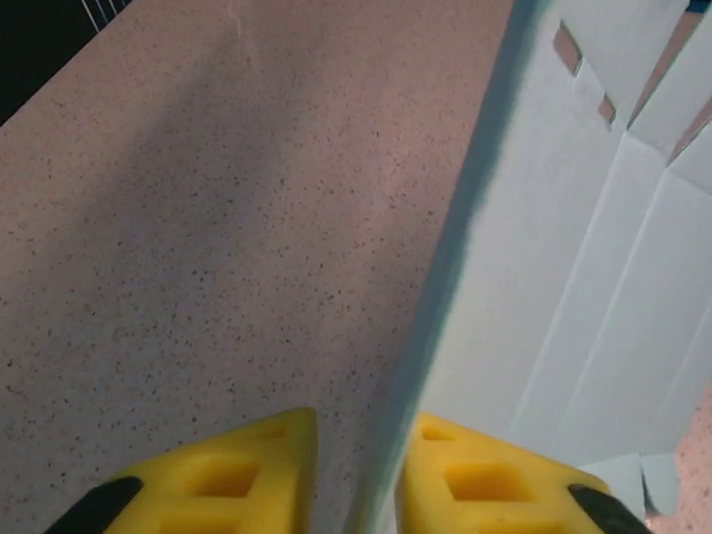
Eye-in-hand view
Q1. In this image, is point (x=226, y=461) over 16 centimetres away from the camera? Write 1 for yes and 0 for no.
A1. 0

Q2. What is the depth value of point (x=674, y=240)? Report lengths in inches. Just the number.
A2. 7.7

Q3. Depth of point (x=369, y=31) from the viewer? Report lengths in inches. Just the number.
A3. 20.6

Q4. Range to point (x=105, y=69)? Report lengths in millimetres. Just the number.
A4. 481

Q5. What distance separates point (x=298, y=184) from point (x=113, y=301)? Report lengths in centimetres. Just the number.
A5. 17.2

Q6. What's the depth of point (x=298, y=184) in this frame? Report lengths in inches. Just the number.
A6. 15.7

